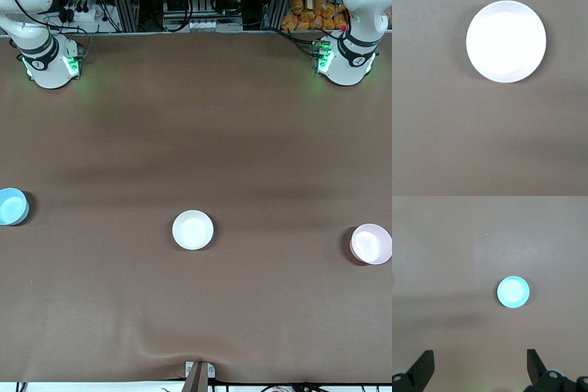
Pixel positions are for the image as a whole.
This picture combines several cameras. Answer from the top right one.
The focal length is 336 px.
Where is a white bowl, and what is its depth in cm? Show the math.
Position in the image: (505, 41)
Opposite edges: (506, 0), (506, 83)
Size in the image = 83 - 0 = 83 px
Real size: about 12.6 cm
Depth = focal length * real size / size in the image = 336 * 12.6 / 83 = 51.0 cm
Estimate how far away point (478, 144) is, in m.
0.57
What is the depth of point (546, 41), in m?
0.54
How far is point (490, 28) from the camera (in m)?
0.53
